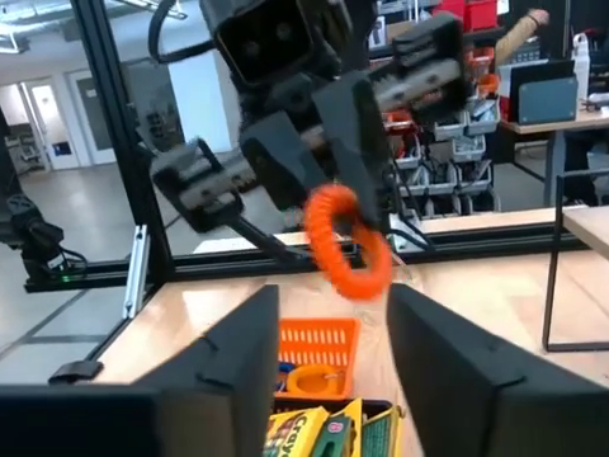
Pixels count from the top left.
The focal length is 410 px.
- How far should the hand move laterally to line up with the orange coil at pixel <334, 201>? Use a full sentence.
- The lateral shift required before the jaws line up with the orange coil at pixel <334, 201> is 0.6 centimeters right.
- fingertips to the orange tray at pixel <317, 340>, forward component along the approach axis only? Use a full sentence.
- The forward offset of the orange tray at pixel <317, 340> from the gripper's fingertips along the gripper's pointing direction is 26.4 centimeters.
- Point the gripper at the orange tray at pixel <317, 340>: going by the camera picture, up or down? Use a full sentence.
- In the camera picture, the jaws need to travel toward the orange tray at pixel <317, 340> by going down.
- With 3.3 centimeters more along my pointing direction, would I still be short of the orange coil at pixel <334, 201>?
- yes
